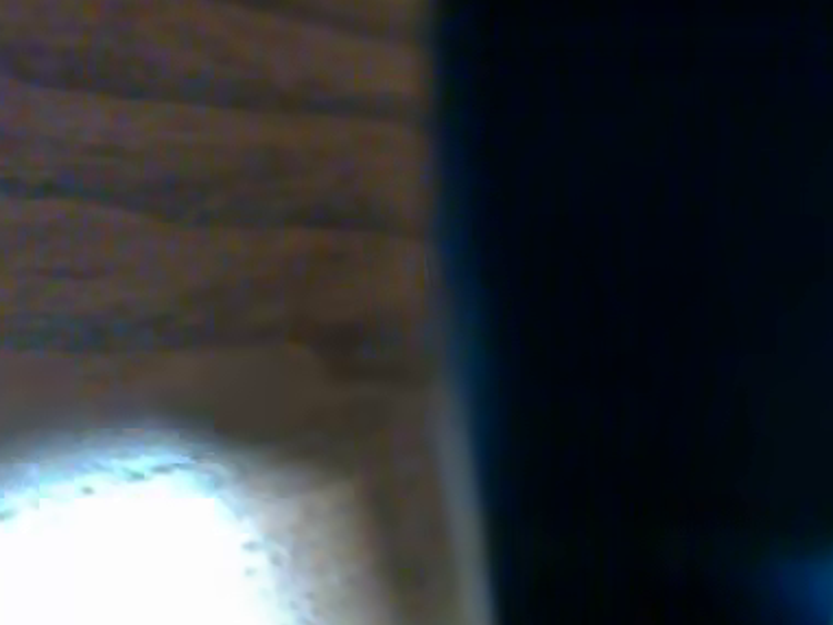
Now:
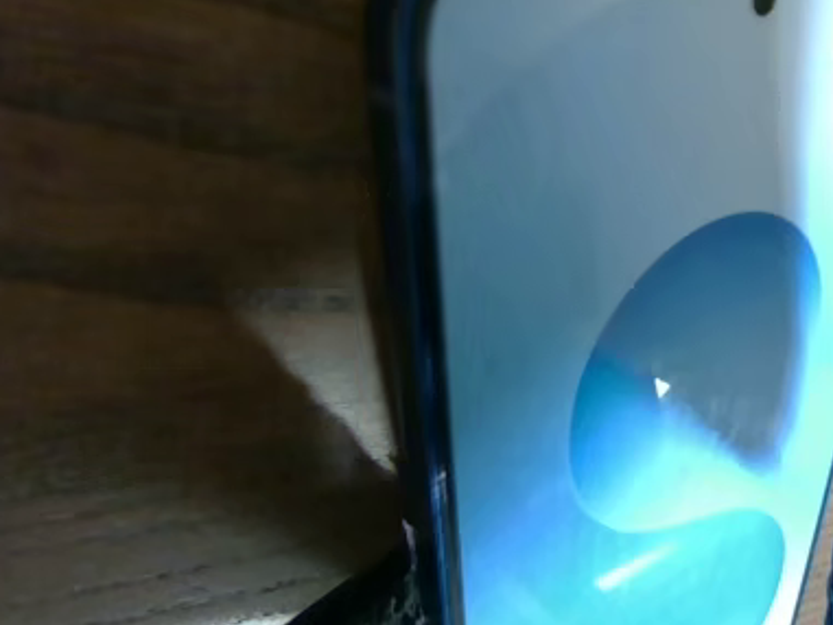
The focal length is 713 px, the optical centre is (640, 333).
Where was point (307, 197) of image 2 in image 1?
moved
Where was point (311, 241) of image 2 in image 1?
moved
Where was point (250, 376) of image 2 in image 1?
moved
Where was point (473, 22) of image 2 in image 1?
out of view
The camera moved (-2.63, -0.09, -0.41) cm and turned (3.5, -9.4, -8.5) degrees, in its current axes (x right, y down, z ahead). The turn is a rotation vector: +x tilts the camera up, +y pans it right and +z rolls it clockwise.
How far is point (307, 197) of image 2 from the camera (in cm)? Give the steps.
Same point in image 1: it moved, so can't triangulate
Depth ≈ 6.8 cm
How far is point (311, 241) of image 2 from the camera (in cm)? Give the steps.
Same point in image 1: it moved, so can't triangulate
Depth ≈ 6.9 cm
